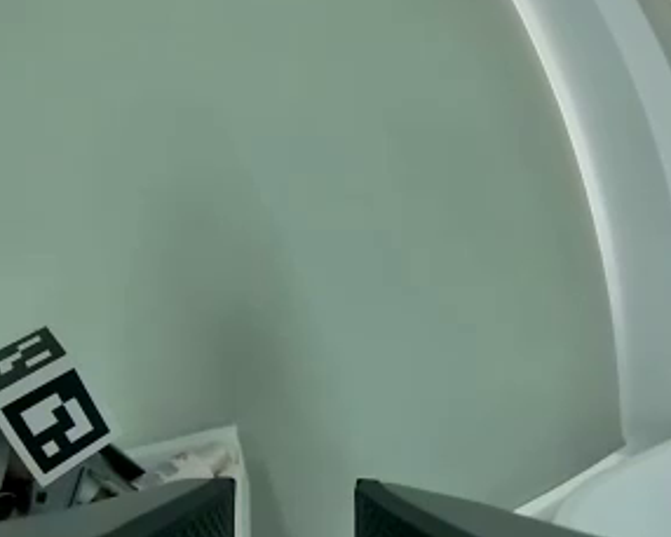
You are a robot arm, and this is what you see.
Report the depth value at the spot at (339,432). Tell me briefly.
Its depth is about 21.0 inches.
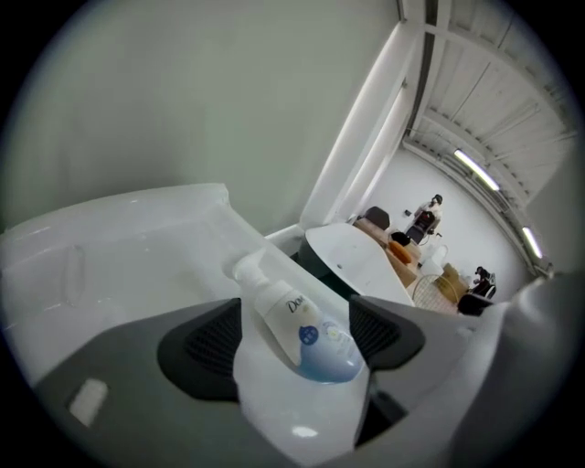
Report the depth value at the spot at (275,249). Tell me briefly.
Its depth is about 8.7 inches.
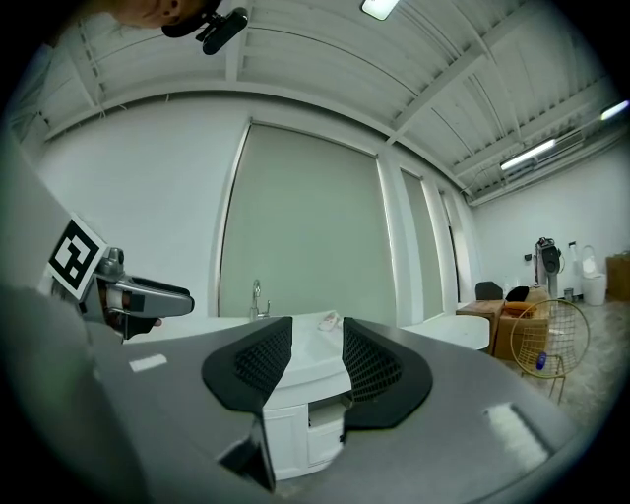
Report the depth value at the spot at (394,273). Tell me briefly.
Its depth is about 55.9 inches.
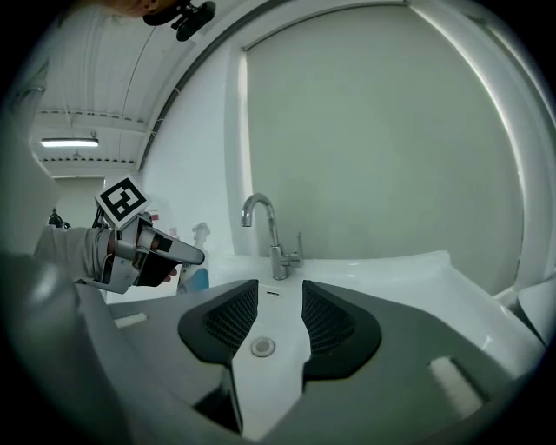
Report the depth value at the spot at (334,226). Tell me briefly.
Its depth is about 19.7 inches.
